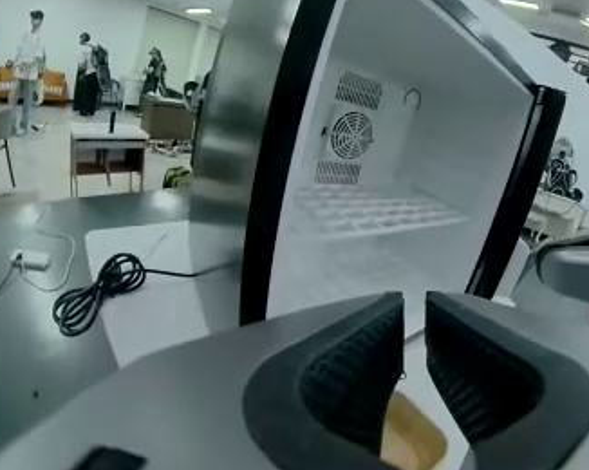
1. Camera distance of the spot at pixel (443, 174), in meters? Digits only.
0.442
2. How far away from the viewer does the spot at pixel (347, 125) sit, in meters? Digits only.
0.397
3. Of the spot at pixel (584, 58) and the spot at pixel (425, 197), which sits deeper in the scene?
spot at pixel (584, 58)
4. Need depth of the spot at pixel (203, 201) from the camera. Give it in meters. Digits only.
0.368
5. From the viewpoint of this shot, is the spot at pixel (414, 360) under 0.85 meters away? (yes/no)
yes
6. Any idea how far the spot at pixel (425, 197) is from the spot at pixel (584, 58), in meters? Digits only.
5.451
